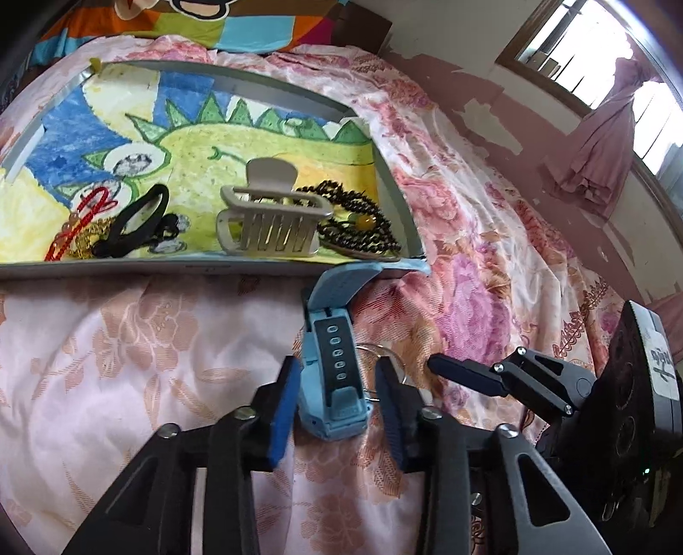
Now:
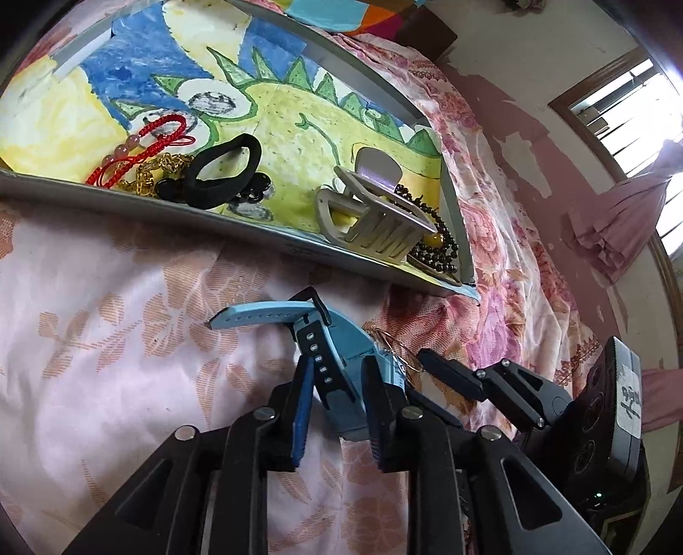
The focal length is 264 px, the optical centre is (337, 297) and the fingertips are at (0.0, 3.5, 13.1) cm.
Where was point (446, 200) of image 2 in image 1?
[383, 180]
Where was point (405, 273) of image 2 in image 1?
[319, 264]
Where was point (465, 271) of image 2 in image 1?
[411, 245]
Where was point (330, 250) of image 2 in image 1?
[228, 262]
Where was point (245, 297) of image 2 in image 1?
[175, 319]
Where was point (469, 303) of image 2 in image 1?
[427, 277]
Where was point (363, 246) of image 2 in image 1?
[260, 249]
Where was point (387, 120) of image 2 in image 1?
[309, 123]
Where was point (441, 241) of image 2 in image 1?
[373, 222]
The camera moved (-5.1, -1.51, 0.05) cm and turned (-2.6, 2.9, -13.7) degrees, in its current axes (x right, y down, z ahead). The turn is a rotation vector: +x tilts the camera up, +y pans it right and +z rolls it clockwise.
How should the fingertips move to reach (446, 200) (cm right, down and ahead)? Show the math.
Match in image 1: (383, 180)
Lens distortion: too large to triangulate
Depth: about 24.7 cm
Right of the camera: about 11.5 cm
Down from the camera: about -10.3 cm
From the fingertips = (right, down, depth) - fingertips = (11.5, -10.3, 24.7) - (0.0, 3.5, 13.1) = (11.5, -13.8, 11.6) cm
Between the fingers? no
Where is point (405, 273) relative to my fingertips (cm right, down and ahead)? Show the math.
Match in image 1: (319, 264)
Lens distortion: small
Without the rotation = (319, 264) rotated by (2.6, -2.9, 13.7) degrees = (315, 247)
Parallax in x = 315 - 405 = -90 px
Pixels from centre = 315 - 337 = -22 px
Depth = (focal length * move right - pixels from centre * move ahead) / parallax = (264 * (-5.1) - (-22) * 0.05) / (-90) = (-1346.4 - (-1.1)) / (-90) = -1345.3 / (-90) = 14.9 cm
Right of the camera = (x - centre x) * depth / focal length = (405 - 337) * 14.9 / 264 = 3.8 cm
Down from the camera = (y - centre y) * depth / focal length = (273 - 297) * 14.9 / 264 = -1.4 cm
From the fingertips = (right, down, depth) - fingertips = (3.8, -1.4, 14.9) - (0.0, 3.5, 13.1) = (3.8, -4.9, 1.8) cm
Between the fingers? no
